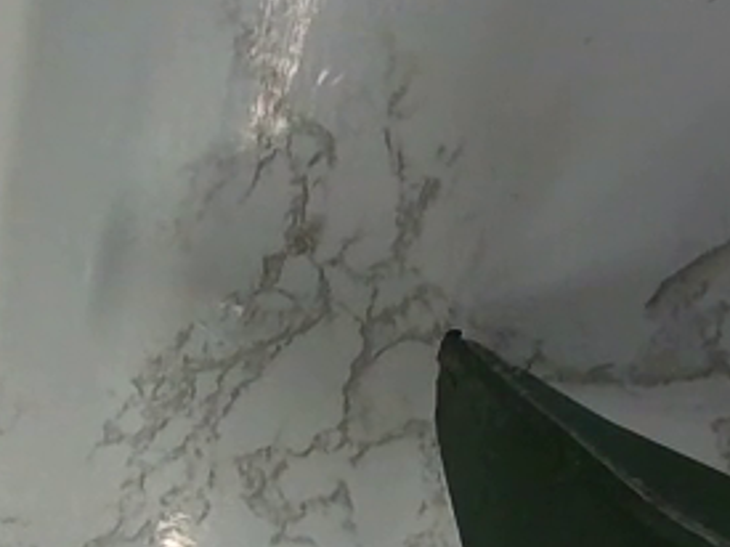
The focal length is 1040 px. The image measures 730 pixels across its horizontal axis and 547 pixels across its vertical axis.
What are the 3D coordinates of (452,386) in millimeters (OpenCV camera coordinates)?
(12, 15, 147)

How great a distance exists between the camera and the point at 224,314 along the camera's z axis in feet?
0.548

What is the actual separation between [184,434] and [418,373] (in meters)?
0.044

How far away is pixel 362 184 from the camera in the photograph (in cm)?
15.3

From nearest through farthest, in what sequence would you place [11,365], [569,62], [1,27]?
[569,62], [1,27], [11,365]

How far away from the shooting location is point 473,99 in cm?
14.5

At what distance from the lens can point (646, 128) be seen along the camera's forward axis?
140mm

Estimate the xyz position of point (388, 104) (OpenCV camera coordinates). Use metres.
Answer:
(0.003, -0.024, 0.149)

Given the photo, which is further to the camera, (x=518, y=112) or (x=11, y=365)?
(x=11, y=365)

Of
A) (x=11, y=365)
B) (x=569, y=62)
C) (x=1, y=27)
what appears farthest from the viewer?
(x=11, y=365)

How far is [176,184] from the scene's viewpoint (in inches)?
6.38

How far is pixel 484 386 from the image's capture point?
132mm

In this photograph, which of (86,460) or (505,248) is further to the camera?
(86,460)

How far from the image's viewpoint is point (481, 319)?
0.155m

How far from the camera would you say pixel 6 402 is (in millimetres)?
186

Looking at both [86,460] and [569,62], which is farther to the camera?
[86,460]

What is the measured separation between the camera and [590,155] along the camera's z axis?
0.470 feet

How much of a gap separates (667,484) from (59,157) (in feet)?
0.359

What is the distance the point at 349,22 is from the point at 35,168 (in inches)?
2.36

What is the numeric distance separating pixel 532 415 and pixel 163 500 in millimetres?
89

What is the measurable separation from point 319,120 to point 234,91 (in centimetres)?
1.4

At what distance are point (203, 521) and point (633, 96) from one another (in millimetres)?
100

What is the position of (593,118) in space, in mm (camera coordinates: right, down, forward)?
(29, -20, 142)
